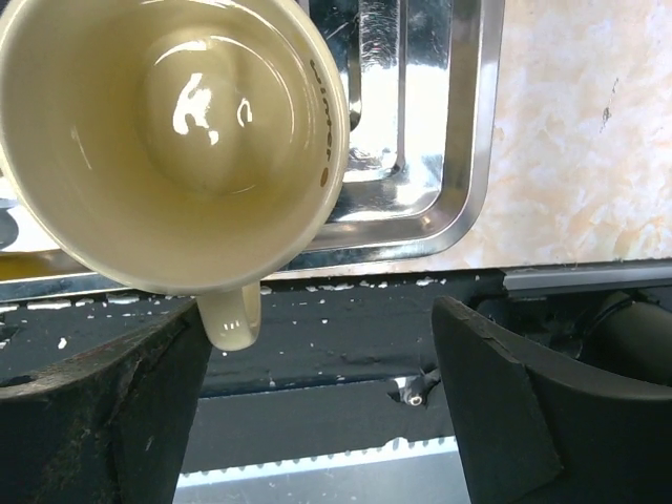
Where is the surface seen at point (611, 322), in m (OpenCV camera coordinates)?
(0.162, 0.040, 0.239)

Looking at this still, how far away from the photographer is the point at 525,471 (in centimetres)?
8.3

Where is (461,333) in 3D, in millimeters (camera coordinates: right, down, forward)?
(37, 23, 122)

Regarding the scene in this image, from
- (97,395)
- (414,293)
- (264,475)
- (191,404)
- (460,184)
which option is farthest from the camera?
(264,475)

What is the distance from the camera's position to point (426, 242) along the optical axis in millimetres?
210

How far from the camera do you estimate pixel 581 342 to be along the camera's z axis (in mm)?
247

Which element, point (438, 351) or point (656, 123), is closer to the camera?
point (438, 351)

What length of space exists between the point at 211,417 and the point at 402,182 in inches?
6.54

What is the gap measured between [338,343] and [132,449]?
151mm

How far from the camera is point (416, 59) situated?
0.187m

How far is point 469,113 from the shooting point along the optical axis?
0.641ft

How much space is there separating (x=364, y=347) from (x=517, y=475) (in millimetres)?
150

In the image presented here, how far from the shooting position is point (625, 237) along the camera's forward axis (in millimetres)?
243

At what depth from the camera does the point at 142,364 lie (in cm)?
9.3

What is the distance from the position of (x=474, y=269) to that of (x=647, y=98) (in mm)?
126

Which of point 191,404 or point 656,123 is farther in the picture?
point 656,123

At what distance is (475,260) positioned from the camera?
0.757 feet
